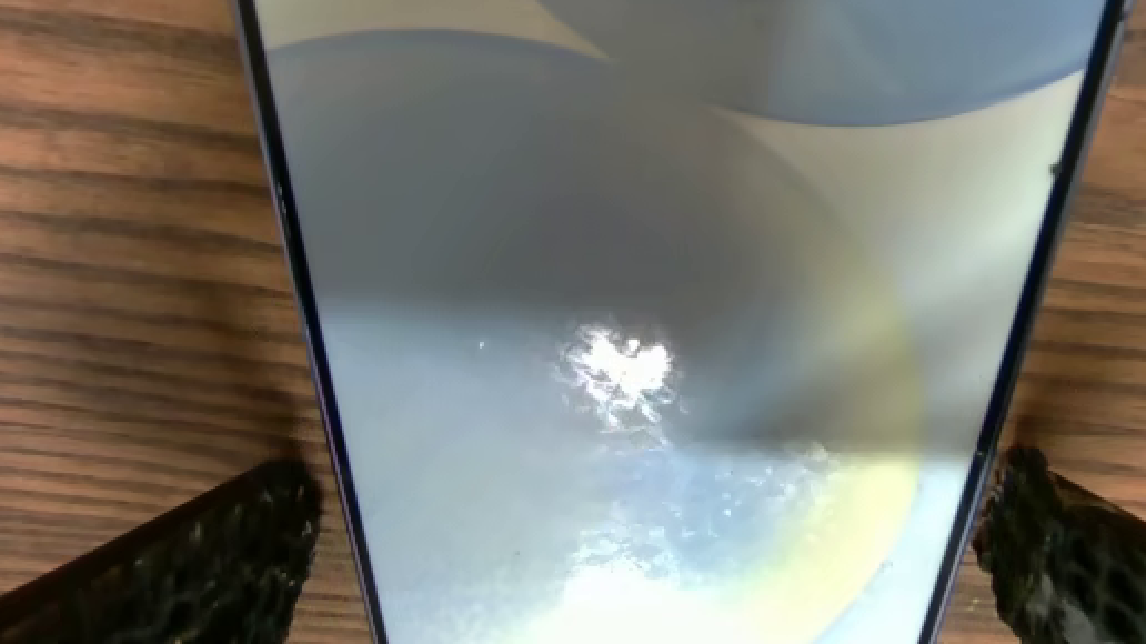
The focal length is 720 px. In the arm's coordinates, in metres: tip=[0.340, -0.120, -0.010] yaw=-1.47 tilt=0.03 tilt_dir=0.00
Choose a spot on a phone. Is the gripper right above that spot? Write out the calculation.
Phone: at (662, 178)
Going straight down, the gripper lands at: (655, 501)
Error right in the image ≈ 0.000 m
Error up in the image ≈ 0.047 m
Image right, in the arm's axes = (cos(yaw), sin(yaw)) = (cos(-1.47), sin(-1.47)) = (0.101, -0.995)
Image up, in the arm's axes = (-sin(yaw), cos(yaw)) = (0.995, 0.101)
Move = error right × image right + error up × image up = 0.000 × (0.101, -0.995) + 0.047 × (0.995, 0.101) = (0.047, 0.005) m
Target = tip + move = (0.340, -0.120) + (0.047, 0.005) = (0.387, -0.115) m
Distance to move = √(0.047² + 0.005²) = 0.047 m
Lined up (within 0.02 m)? 0.047 ≥ 0.02, so no
